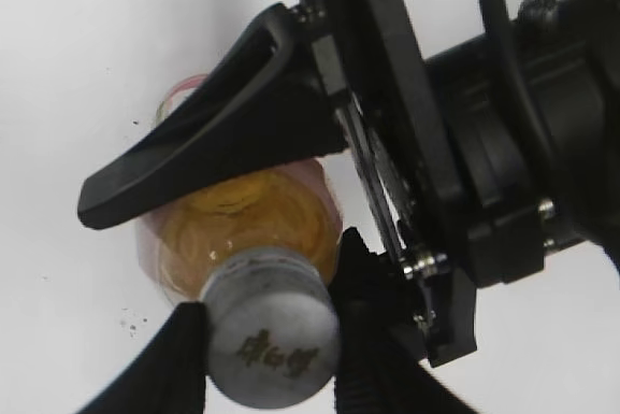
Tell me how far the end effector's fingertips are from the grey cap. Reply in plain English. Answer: The fingertips are 1.3 cm from the grey cap.
